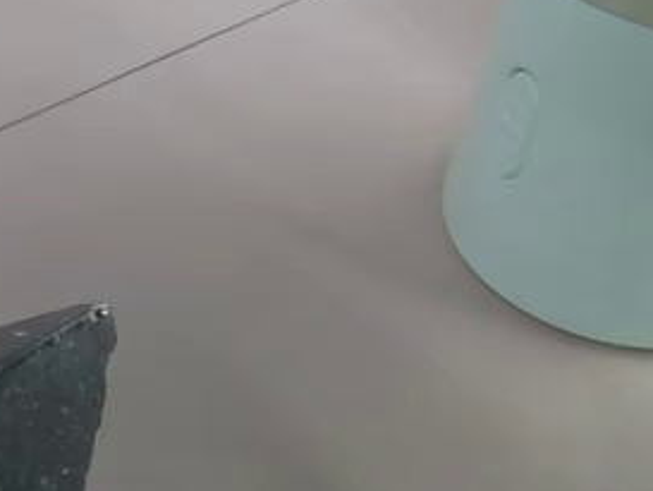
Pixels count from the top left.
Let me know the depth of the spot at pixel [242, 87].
26.3 cm.
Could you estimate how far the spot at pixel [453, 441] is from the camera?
16.9 cm.
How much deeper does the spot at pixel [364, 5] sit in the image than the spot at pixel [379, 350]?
11.5 cm.
